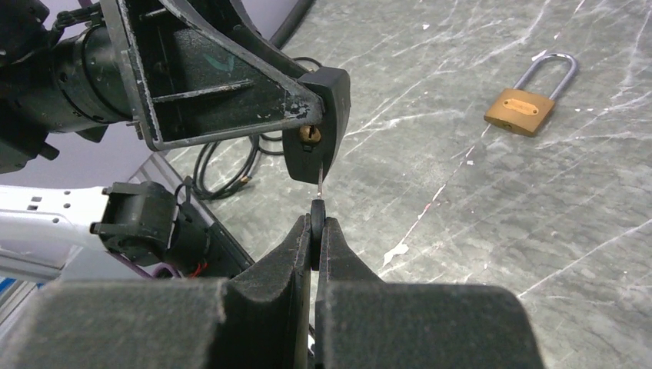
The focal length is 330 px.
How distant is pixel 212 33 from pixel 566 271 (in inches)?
13.07

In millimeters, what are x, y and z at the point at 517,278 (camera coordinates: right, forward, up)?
(172, 306, -88)

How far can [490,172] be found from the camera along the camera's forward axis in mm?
363

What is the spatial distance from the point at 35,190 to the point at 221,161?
256 mm

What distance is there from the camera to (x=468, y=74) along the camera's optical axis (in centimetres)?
43.9

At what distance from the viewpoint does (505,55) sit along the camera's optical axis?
16.82 inches

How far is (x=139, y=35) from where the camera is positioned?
0.15m

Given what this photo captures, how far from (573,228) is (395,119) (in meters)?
0.24

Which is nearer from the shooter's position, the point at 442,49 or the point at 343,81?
the point at 343,81

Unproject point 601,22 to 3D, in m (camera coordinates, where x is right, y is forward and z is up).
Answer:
(0.319, 0.391, 0.190)

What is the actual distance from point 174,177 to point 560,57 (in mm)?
620

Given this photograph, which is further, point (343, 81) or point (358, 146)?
point (358, 146)

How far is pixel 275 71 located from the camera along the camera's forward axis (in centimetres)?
15.7

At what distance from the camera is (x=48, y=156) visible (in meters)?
0.24

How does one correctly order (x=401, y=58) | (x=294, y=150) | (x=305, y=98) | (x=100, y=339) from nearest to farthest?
(x=100, y=339)
(x=305, y=98)
(x=294, y=150)
(x=401, y=58)

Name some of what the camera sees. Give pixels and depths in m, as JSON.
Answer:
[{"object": "key", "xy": [317, 210], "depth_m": 0.140}, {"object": "brass padlock", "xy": [521, 110], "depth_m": 0.366}]

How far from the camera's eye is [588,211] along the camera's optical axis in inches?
12.06

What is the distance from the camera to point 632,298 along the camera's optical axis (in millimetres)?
265
